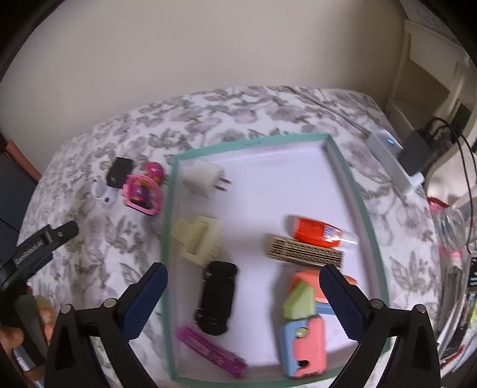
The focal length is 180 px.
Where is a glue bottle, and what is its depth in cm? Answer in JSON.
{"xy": [320, 234], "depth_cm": 17.6}
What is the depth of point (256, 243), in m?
0.203
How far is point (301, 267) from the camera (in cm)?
18.3
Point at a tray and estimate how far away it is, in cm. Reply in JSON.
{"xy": [352, 179], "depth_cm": 19.4}
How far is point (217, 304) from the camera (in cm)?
15.3
